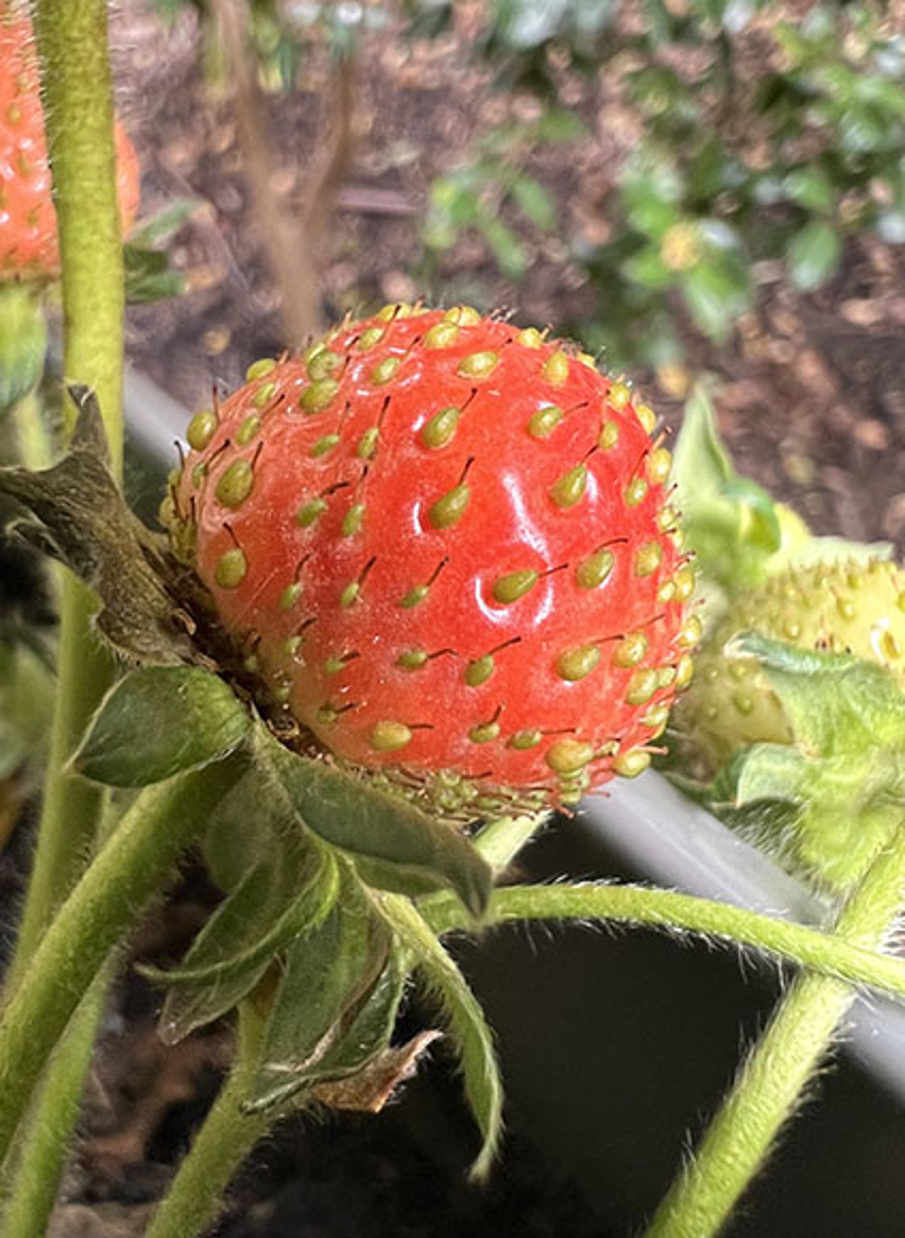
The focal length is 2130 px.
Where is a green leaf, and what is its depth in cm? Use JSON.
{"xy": [457, 1025], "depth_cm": 10.7}
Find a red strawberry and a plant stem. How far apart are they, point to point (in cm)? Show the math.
Red strawberry: pixel (447, 553), depth ≈ 10.0 cm
Plant stem: pixel (216, 1145), depth ≈ 12.4 cm
Offset across the image ≈ 3.6 cm
Depth offset = 12.4 - 10.0 = 2.4 cm
Straight-line distance = √(offset across the image² + depth offset²) = √(3.6² + 2.4²) = 4.3 cm
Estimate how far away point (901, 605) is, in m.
0.14
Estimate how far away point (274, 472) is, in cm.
10.3
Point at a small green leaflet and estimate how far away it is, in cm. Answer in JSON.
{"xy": [321, 997], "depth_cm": 10.6}
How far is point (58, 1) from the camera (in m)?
0.10
